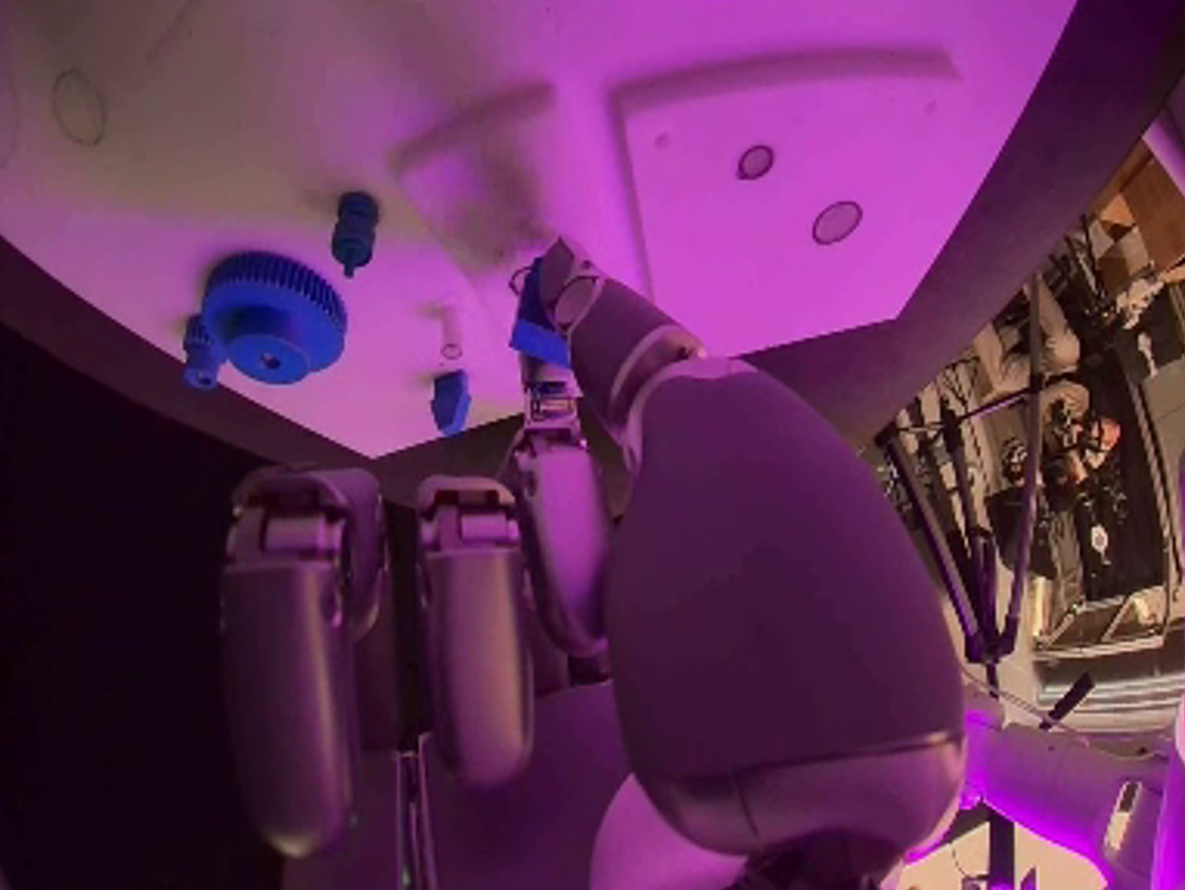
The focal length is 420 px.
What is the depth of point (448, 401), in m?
0.20
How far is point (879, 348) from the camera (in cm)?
28.7
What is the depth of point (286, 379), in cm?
14.1
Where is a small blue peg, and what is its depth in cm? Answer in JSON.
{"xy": [355, 227], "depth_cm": 10.6}
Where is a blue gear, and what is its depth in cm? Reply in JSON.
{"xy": [271, 314], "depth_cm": 11.8}
